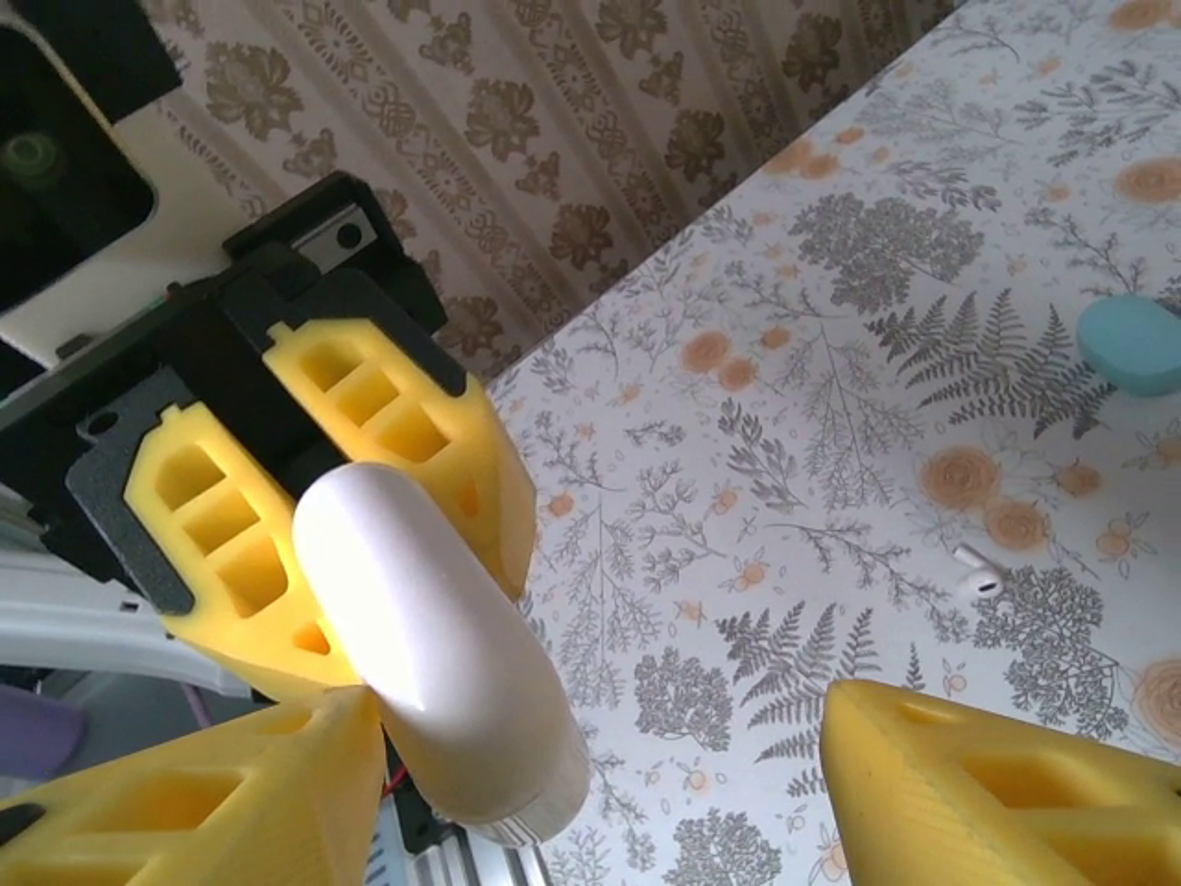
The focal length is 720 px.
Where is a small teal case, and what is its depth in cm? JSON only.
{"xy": [1130, 336], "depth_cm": 37.9}
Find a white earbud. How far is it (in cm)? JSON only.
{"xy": [982, 582], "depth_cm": 37.2}
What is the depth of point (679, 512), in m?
0.493
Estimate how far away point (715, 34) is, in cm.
64.6
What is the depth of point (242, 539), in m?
0.120
